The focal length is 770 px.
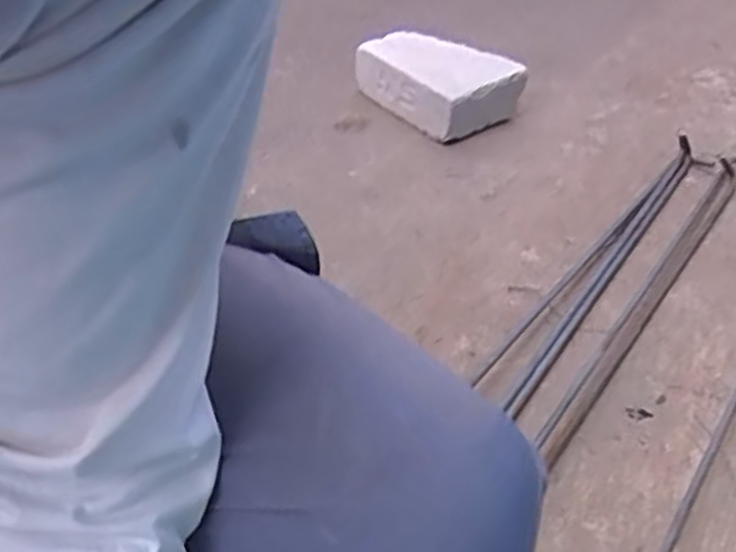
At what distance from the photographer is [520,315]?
0.844 m

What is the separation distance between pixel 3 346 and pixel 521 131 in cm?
98.7

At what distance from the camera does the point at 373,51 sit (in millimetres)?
1123

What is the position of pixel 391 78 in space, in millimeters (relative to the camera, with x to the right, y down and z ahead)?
(33, -283, 1101)

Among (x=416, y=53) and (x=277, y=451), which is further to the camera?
(x=416, y=53)

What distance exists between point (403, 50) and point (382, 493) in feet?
3.013

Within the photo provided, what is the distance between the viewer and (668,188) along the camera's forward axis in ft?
3.376

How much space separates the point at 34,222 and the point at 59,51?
55 mm

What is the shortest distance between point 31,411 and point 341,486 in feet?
0.413

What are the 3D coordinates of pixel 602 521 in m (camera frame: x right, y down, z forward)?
(0.197, 0.206, 0.645)

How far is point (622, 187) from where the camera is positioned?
105.0 cm

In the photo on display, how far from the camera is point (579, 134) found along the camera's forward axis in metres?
1.127

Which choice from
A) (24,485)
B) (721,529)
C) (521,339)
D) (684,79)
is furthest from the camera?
(684,79)

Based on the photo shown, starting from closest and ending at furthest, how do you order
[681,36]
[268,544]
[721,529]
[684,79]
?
[268,544] < [721,529] < [684,79] < [681,36]

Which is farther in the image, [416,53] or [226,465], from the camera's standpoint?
[416,53]

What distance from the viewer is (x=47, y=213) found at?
0.759 feet

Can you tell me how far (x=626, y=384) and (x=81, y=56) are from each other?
0.667 m

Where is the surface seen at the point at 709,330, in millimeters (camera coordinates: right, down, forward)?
(367, 58, 826)

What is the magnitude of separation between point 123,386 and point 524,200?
820 millimetres

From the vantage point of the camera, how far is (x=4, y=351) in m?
0.253

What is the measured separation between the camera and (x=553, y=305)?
84.9 cm

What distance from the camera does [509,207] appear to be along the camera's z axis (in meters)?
1.001

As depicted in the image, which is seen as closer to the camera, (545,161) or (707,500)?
(707,500)
